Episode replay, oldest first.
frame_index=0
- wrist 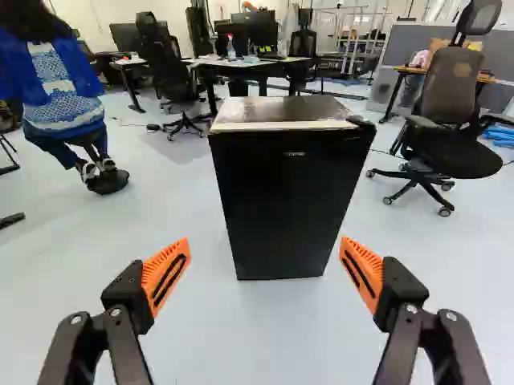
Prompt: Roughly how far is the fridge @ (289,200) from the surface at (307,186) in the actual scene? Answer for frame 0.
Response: Best guess: 8.0cm.

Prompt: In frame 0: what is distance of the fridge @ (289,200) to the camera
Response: Roughly 66.6cm from the viewpoint.

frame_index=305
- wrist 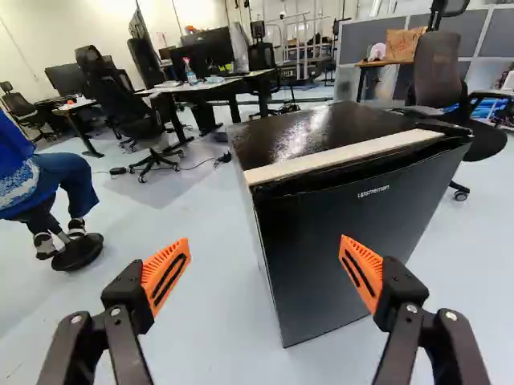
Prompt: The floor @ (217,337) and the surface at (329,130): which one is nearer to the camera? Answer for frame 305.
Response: The nearer one is the surface at (329,130).

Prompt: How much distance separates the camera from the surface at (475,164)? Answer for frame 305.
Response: Approximately 163.6cm.

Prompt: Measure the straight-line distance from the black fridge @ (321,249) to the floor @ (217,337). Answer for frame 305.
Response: That's roughly 71.8cm.

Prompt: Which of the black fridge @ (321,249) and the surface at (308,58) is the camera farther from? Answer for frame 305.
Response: The surface at (308,58), I'd say.

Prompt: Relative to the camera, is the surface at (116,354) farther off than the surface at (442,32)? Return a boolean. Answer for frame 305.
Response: False

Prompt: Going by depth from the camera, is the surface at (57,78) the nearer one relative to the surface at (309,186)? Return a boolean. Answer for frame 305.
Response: False

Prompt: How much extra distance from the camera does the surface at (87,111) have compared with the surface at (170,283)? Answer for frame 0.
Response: The surface at (87,111) sits 91.5cm further back.

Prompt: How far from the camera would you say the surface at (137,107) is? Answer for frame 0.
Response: Maybe 360.4cm.

